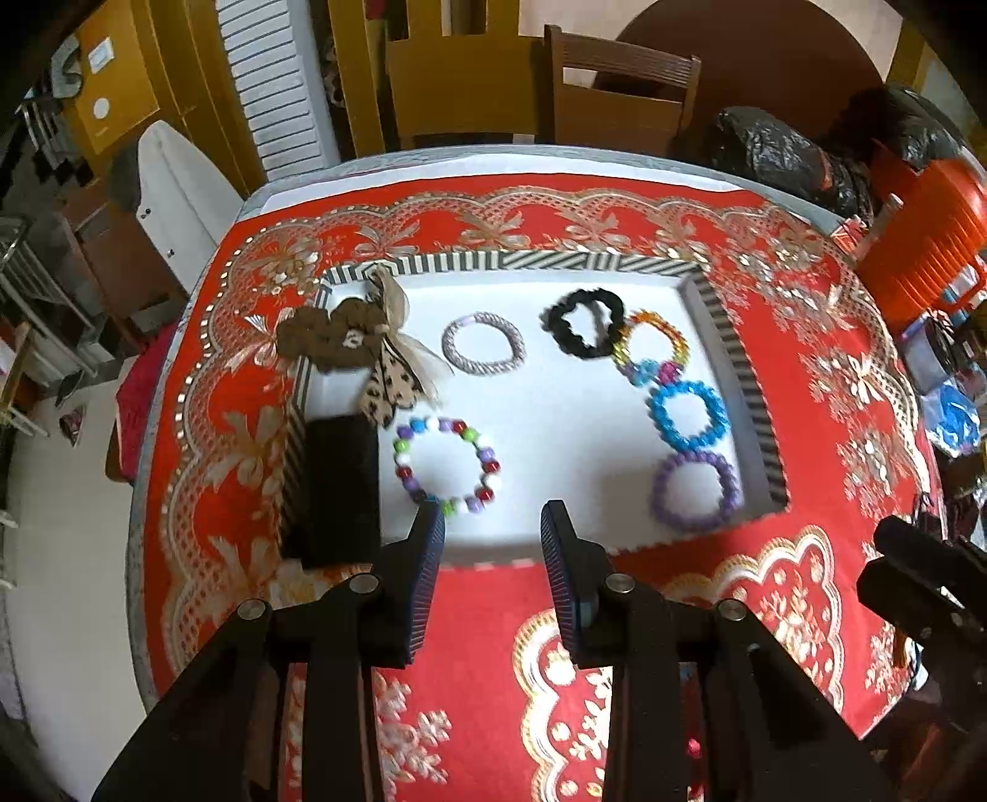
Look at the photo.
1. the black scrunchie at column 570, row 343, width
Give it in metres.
0.059 metres
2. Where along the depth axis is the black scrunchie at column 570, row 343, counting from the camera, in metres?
0.282 metres
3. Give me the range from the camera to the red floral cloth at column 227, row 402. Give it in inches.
10.4 inches
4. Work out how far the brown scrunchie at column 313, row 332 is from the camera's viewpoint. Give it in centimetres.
23.4 centimetres
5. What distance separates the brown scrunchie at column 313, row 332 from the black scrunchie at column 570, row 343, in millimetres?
188 millimetres
